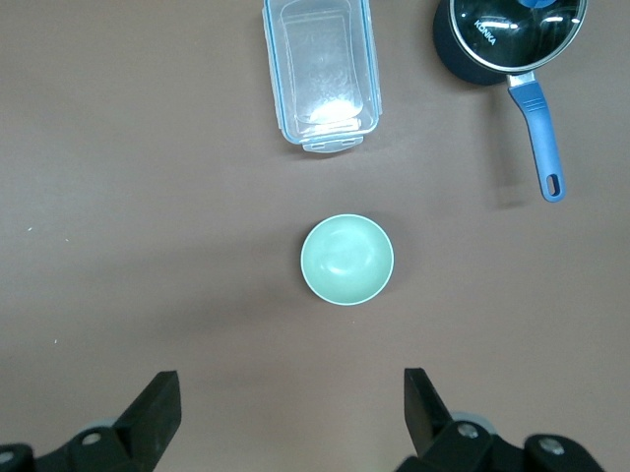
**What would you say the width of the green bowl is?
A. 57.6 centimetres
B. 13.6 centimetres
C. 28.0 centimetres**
B. 13.6 centimetres

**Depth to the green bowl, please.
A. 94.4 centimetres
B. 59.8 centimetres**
B. 59.8 centimetres

